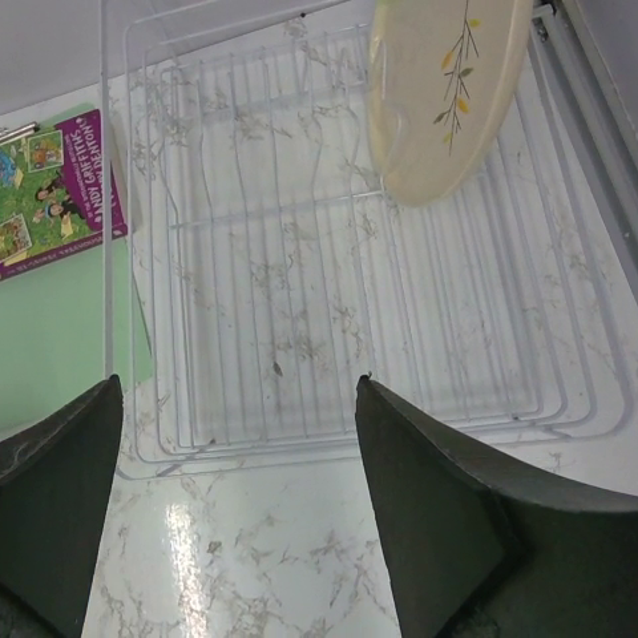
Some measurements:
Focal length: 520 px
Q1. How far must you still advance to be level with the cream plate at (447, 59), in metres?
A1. 0.26 m

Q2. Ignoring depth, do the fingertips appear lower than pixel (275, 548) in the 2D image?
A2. no

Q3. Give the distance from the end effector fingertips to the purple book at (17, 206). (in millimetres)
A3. 437 mm

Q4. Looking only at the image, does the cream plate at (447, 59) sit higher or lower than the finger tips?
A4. higher

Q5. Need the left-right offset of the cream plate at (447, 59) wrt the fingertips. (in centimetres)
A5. right 13 cm

